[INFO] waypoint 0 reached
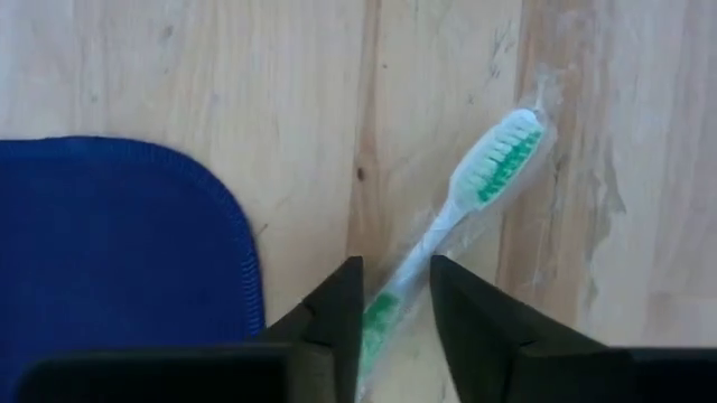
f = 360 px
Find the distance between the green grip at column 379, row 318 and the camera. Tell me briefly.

Depth: 11.0cm.

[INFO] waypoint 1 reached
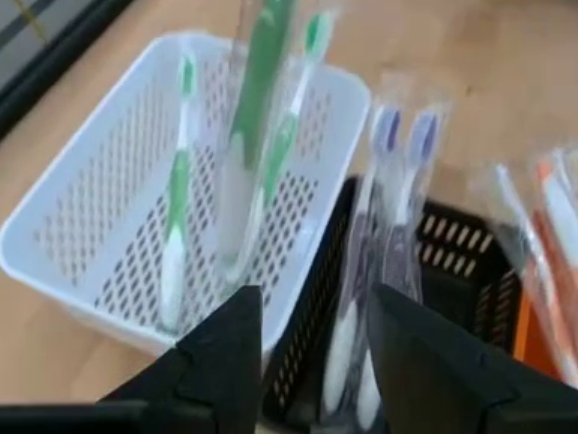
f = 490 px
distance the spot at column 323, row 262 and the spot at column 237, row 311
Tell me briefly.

Straight line: 17.9cm.

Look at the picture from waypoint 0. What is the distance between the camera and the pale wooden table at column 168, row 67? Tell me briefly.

Estimated at 11.3cm.

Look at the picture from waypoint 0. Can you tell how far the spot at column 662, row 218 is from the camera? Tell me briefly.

Approximately 10.8cm.

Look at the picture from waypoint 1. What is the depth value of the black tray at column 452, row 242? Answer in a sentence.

The black tray at column 452, row 242 sits about 29.9cm away.

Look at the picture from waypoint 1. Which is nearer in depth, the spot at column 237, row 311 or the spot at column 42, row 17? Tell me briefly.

Going with the spot at column 237, row 311.

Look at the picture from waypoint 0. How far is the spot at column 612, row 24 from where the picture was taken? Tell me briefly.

Around 10.5cm.

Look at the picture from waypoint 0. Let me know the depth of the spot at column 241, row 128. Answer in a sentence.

It's roughly 11.3cm from the lens.

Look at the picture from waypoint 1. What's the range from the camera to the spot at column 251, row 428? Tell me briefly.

Looks like 8.7cm.

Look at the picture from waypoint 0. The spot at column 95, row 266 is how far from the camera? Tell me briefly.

Roughly 11.5cm.

